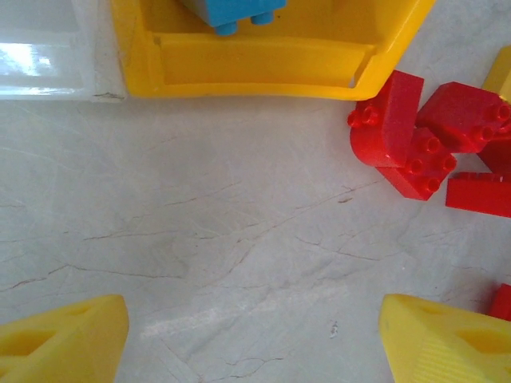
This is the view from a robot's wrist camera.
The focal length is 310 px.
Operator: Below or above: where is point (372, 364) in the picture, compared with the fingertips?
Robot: Below
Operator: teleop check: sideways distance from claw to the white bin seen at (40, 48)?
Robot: Left 77 millimeters
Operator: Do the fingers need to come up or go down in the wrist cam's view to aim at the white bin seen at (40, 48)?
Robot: Up
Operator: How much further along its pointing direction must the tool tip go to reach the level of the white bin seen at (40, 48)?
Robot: 57 millimeters
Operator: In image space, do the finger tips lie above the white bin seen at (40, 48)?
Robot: No
